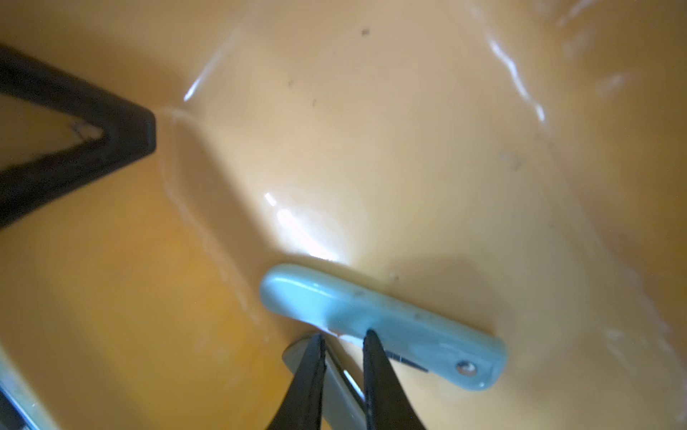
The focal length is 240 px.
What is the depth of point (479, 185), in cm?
8.2
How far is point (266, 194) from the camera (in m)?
0.104
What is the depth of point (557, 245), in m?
0.081
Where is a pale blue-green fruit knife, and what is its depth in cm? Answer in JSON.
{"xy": [301, 293], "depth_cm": 9.7}
